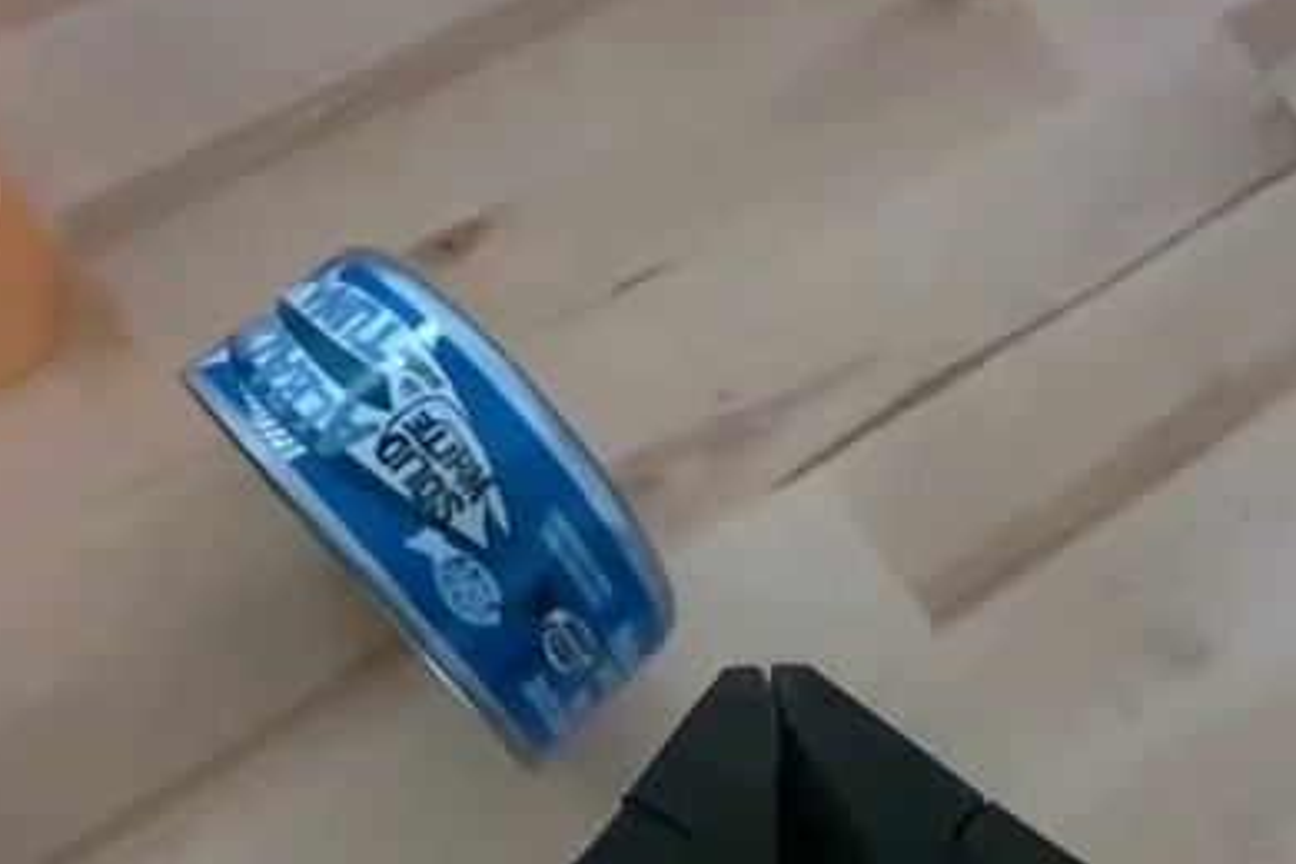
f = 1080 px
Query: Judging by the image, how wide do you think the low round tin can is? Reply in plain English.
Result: For the low round tin can, the width is 3.3 centimeters.
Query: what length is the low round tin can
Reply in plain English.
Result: The length of the low round tin can is about 7.4 centimeters.
